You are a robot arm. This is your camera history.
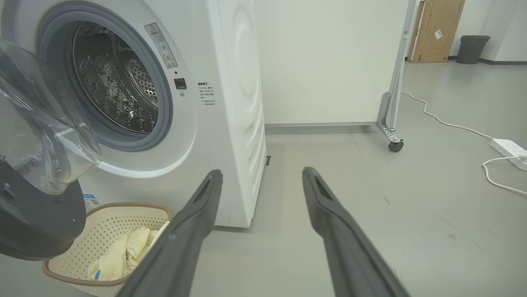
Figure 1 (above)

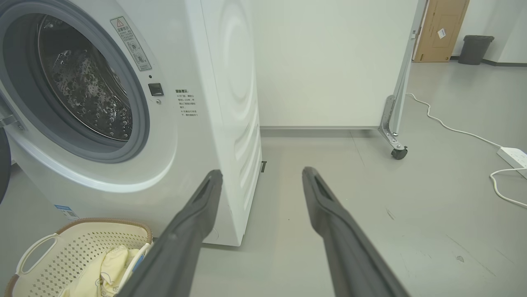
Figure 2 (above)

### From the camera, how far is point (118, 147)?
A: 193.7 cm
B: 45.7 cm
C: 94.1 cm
B

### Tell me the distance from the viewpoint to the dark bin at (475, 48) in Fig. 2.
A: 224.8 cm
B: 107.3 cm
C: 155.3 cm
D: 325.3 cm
A

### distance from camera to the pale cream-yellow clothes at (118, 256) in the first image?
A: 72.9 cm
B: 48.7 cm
B

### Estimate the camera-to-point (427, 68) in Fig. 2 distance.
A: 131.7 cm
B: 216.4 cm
B

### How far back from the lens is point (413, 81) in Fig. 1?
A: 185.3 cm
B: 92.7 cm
A

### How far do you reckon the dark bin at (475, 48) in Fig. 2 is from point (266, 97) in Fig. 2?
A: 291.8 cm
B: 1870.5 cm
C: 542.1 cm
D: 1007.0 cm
A

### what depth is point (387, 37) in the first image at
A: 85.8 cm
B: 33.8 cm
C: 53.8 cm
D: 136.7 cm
A

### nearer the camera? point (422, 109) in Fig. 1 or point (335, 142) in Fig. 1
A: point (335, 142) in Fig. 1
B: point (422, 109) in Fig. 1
A

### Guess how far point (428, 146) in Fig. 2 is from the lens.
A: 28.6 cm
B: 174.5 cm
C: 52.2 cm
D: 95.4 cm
D

